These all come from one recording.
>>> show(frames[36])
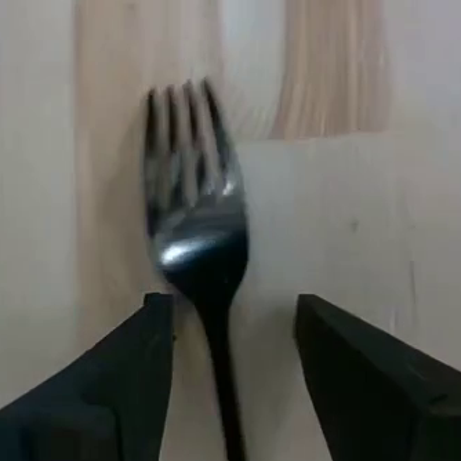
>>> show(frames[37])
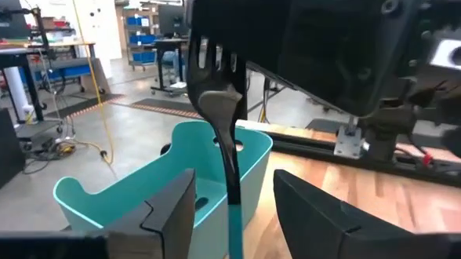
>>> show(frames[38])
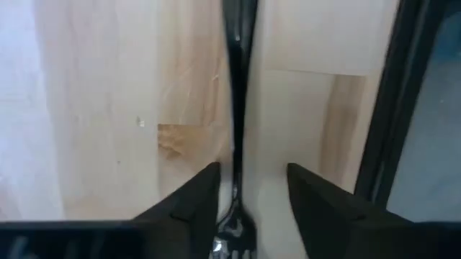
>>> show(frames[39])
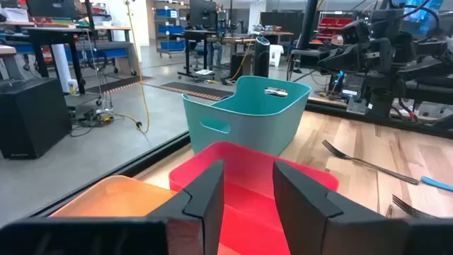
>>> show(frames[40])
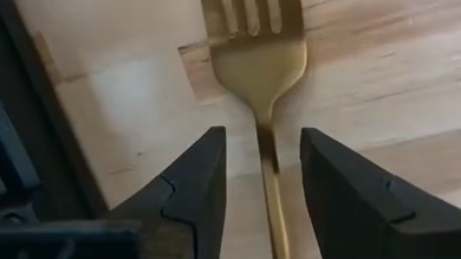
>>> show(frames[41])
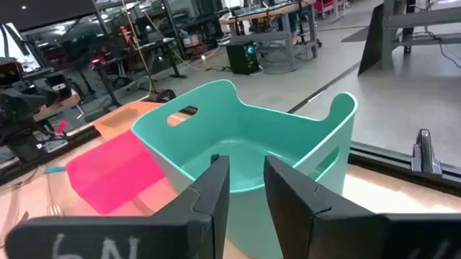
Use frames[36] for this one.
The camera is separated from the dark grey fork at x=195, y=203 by 0.107 m.
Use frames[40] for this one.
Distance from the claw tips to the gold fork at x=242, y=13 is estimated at 0.037 m.
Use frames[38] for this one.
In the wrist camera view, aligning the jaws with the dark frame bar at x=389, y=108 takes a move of 0.057 m to the right and 0.031 m up.
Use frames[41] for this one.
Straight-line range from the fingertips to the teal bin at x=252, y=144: 0.296 m.
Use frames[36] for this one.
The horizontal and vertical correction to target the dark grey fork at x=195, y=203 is 0.012 m to the left and 0.026 m up.
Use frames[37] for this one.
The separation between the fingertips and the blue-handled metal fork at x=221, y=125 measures 0.025 m.
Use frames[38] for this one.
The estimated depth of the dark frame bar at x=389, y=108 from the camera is 0.099 m.
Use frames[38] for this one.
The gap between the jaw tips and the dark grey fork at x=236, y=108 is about 0.033 m.
